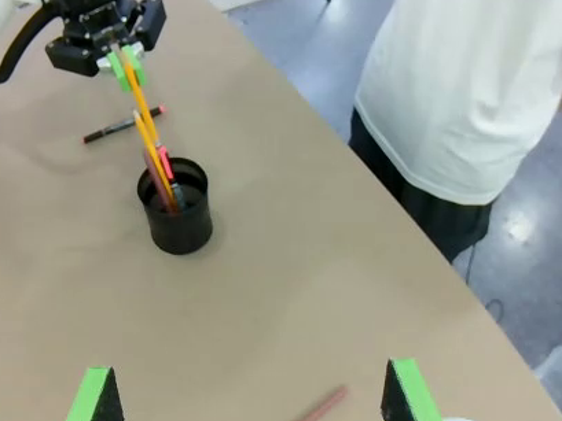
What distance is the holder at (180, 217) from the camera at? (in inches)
22.0
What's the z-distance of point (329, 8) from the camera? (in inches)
99.1
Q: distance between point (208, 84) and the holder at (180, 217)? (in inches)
12.7
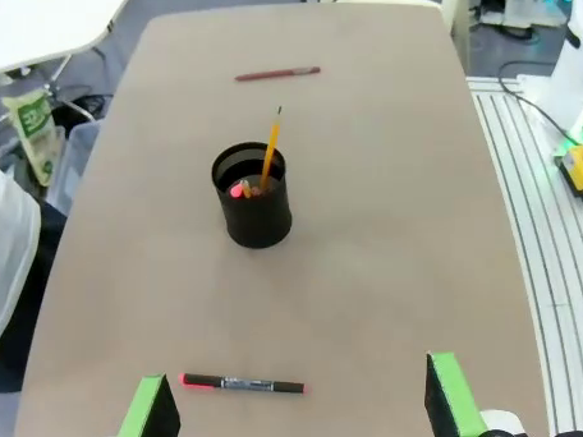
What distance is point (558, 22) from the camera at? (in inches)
94.7
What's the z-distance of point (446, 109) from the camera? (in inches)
26.8
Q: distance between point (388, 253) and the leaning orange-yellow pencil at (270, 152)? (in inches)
7.2
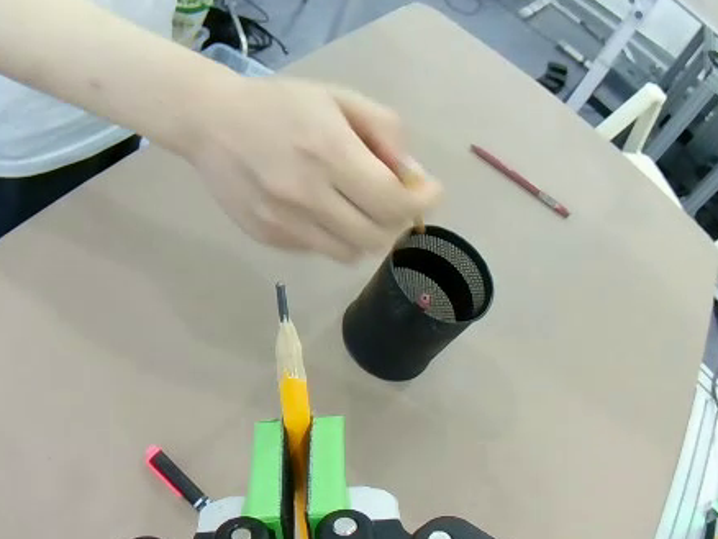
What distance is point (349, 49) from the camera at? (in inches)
28.1
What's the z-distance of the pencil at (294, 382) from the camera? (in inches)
5.7
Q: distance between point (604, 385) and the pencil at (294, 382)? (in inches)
19.6
